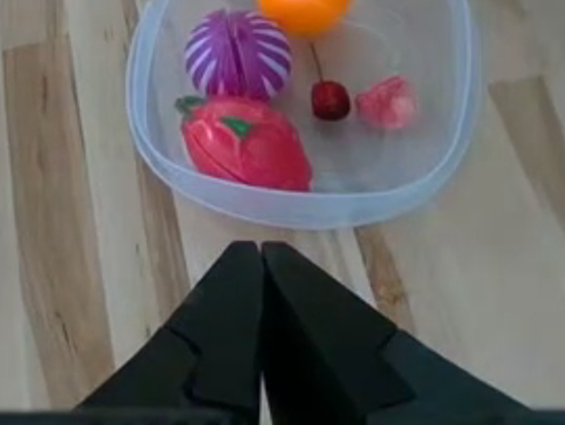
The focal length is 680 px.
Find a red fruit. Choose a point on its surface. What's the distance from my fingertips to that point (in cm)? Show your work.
Where the fingertips would meet: at (271, 277), depth ≈ 11.0 cm
Red fruit: at (241, 141), depth ≈ 33.1 cm
Ahead = object depth − fingertip depth = 33.1 − 11.0 = 22.1 cm
Right of the fingertips ≈ 0.6 cm
Down from the fingertips ≈ -2.7 cm
Distance = √(ahead² + right² + down²) = √(22.1² + 0.6² + (-2.7)²) = 22.3 cm
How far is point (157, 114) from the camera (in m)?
0.389
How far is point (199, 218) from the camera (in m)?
0.359
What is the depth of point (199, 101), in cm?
37.2
